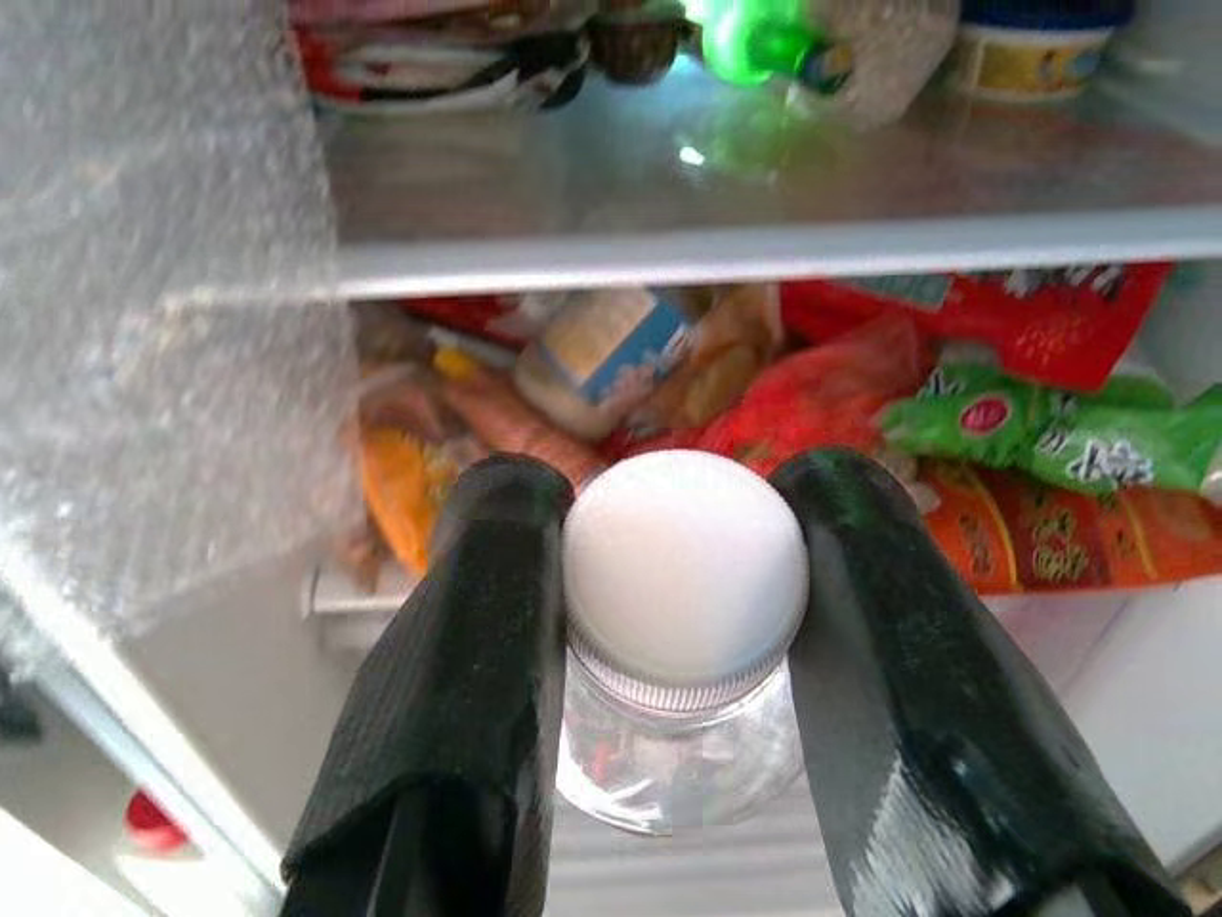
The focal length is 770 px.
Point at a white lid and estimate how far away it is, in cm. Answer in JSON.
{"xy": [684, 553], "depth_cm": 8.3}
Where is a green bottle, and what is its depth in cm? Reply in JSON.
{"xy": [753, 39], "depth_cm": 51.3}
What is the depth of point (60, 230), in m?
0.210
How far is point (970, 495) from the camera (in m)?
0.462
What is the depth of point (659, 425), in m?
0.498
